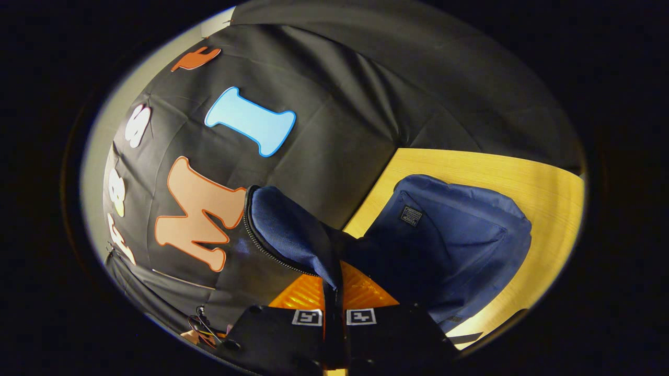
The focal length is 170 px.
Q: What's the z-distance of the surface at column 362, row 112 from the camera?
a) 29.6 cm
b) 73.7 cm
c) 46.7 cm
A: c)
Q: depth of the surface at column 223, row 242
a) 79.1 cm
b) 11.1 cm
c) 21.3 cm
d) 41.1 cm
A: d)
Q: For the surface at column 233, row 125 and the surface at column 422, row 285, which is farther from the camera?
a) the surface at column 422, row 285
b) the surface at column 233, row 125
A: b)
Q: Tell me the distance between the camera and the surface at column 260, row 82.
a) 35.7 cm
b) 53.3 cm
c) 24.0 cm
d) 16.1 cm
A: a)
Q: I need to know if the surface at column 242, row 145 is closer than 19 cm to the camera.
a) Yes
b) No
A: b)
